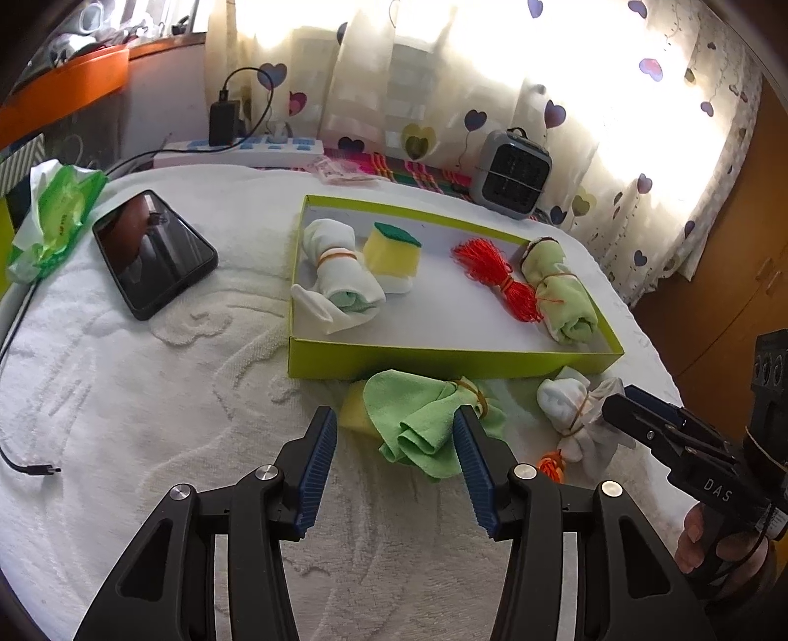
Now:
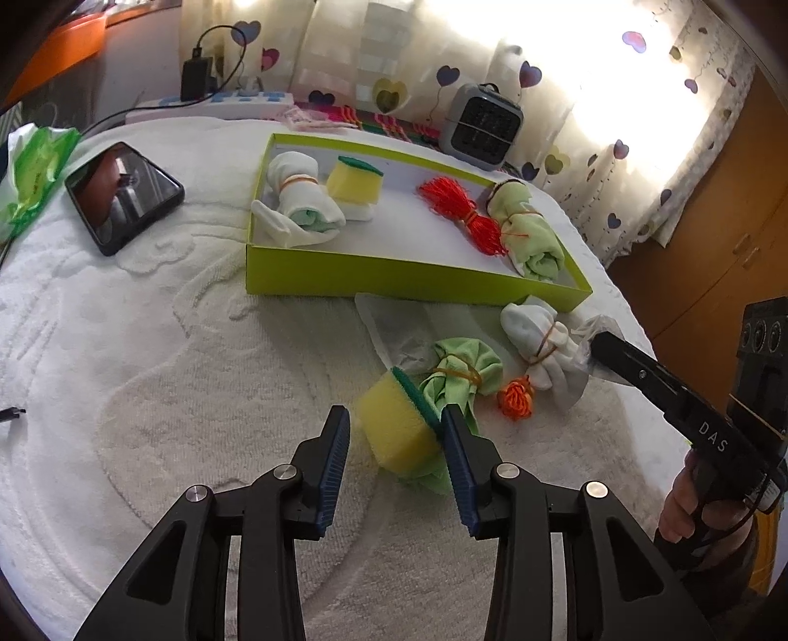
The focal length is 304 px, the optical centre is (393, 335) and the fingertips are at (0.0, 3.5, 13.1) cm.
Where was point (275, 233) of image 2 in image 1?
[317, 321]
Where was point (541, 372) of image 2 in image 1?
[573, 444]
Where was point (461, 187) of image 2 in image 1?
[496, 248]
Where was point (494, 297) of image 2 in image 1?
[530, 371]
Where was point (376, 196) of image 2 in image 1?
[414, 268]
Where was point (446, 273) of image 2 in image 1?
[487, 357]
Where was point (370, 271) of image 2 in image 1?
[412, 356]
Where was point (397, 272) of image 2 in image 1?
[438, 356]
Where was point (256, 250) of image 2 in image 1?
[299, 342]
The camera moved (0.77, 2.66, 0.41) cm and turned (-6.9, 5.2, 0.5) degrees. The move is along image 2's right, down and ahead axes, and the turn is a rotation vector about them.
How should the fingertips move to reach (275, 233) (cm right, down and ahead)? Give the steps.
Match in image 1: (317, 321)
Lens distortion: too large to triangulate
Depth by eye ≈ 13.6 cm
Right of the camera ≈ -5.8 cm
Down from the camera ≈ -5.0 cm
From the fingertips = (right, down, depth) - fingertips = (-5.8, -5.0, 13.6) - (0.0, 3.5, 13.1) = (-5.8, -8.5, 0.5) cm
Would the fingertips close on that exact spot? no
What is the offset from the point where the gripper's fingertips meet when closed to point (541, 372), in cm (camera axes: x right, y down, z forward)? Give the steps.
Match in image 1: (573, 444)
Lens distortion: too large to triangulate
Depth by eye ≈ 17.9 cm
Right of the camera ≈ 9.6 cm
Down from the camera ≈ 2.4 cm
From the fingertips = (right, down, depth) - fingertips = (9.6, 2.4, 17.9) - (0.0, 3.5, 13.1) = (9.6, -1.1, 4.8) cm
Would the fingertips close on that exact spot? no
